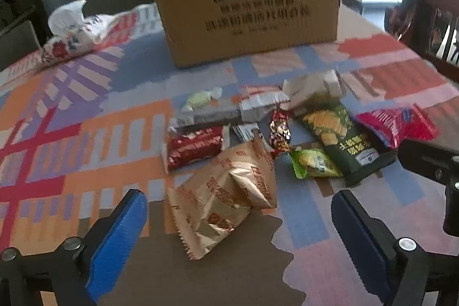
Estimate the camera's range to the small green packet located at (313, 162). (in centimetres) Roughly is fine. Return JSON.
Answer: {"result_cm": 18}
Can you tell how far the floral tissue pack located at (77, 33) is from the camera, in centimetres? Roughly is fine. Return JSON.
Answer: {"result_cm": 43}
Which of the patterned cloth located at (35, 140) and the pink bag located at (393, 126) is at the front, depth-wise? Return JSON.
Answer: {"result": "pink bag"}
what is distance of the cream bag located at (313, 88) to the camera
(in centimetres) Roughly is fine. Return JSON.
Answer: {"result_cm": 23}
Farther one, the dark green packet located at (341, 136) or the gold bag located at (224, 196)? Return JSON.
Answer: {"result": "dark green packet"}
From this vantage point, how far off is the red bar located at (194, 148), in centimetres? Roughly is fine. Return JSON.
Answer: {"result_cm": 21}
